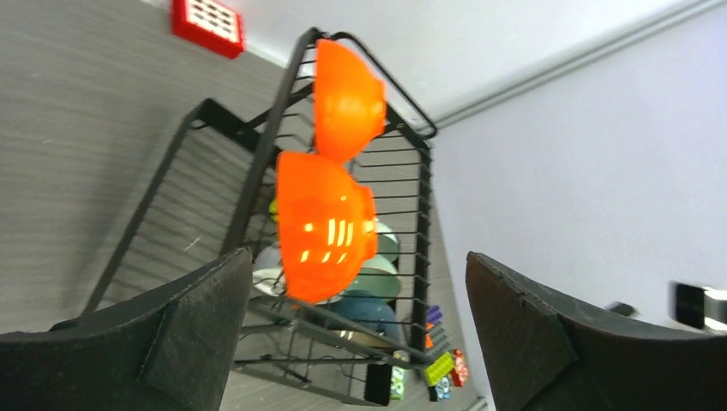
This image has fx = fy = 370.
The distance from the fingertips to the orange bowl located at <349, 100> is 17.7 centimetres.
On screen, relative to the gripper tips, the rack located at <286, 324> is lower.
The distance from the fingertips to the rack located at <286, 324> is 11.3 centimetres.
